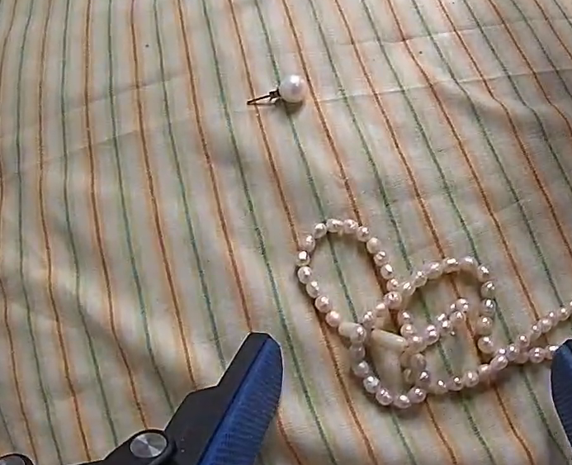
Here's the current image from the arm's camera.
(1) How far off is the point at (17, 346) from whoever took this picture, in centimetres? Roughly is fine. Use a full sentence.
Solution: The point at (17, 346) appears at a camera distance of 13 centimetres.
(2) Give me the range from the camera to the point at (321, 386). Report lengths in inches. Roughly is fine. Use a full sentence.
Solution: The z-distance from the camera to the point at (321, 386) is 5 inches.
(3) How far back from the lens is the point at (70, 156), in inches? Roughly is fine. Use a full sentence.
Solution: The camera is separated from the point at (70, 156) by 6 inches.
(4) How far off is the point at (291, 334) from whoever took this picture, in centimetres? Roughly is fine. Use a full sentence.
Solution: Seen from the camera, the point at (291, 334) lies at a depth of 13 centimetres.
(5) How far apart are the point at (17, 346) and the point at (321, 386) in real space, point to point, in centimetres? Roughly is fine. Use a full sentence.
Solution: From the point at (17, 346) to the point at (321, 386) it is 9 centimetres.
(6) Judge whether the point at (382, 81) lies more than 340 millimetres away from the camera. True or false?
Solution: False.
